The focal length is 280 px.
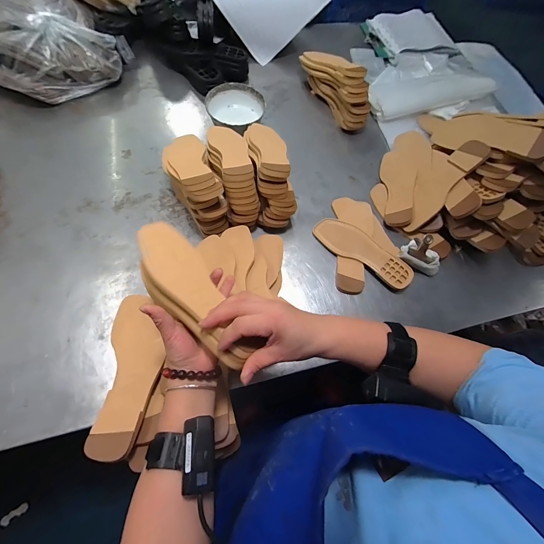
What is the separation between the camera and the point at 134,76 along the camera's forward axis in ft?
2.535

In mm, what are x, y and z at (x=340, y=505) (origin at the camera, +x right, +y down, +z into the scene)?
(52, 178, 214)

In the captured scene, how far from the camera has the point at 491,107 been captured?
0.689 m

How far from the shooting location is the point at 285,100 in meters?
0.797

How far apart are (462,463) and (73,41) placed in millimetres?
1025

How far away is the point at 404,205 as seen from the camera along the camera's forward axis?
25.47 inches

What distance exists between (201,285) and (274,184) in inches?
11.94

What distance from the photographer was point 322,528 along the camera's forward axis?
0.201 metres

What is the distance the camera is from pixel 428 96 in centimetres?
76.4

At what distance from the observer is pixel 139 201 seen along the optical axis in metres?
0.644

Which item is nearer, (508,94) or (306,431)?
(306,431)

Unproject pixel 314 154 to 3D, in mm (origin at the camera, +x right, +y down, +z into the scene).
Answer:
(111, -306, 734)

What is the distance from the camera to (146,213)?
0.637m

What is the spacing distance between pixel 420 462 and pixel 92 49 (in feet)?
3.316

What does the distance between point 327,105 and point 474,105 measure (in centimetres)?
36.9

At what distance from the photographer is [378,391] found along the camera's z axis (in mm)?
318

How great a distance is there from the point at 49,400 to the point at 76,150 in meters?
0.561

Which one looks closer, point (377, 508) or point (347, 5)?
point (377, 508)

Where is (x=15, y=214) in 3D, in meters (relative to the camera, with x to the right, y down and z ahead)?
(-0.550, -0.125, 0.603)

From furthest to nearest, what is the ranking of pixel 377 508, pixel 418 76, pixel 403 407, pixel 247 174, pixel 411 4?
pixel 411 4 > pixel 418 76 > pixel 247 174 > pixel 403 407 > pixel 377 508

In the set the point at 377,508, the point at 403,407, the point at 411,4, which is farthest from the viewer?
the point at 411,4

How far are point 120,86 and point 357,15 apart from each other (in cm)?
127.5
